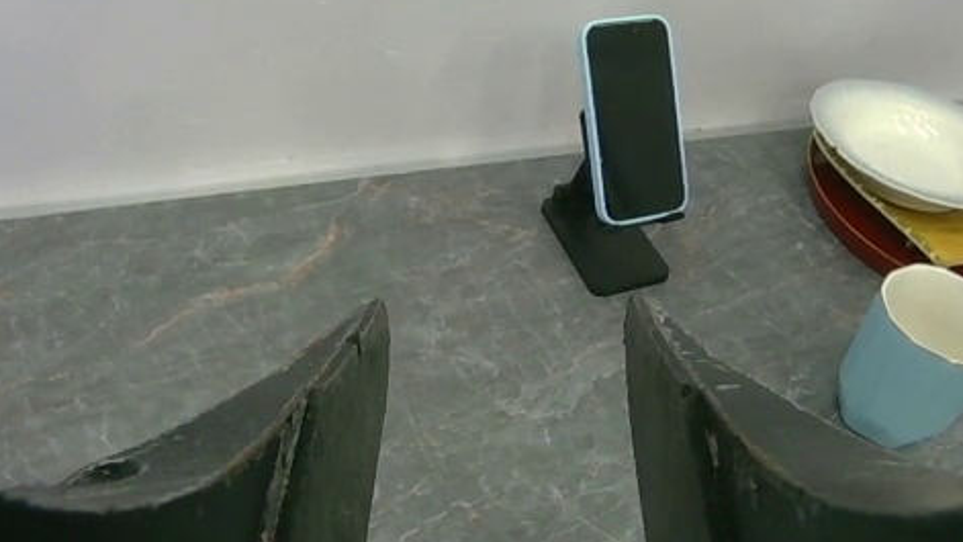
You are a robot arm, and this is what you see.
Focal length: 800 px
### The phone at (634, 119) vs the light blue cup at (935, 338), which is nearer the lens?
light blue cup

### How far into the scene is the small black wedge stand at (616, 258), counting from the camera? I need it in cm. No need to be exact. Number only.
65

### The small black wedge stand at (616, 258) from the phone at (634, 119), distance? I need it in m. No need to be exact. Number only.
0.12

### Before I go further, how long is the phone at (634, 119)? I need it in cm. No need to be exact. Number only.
15

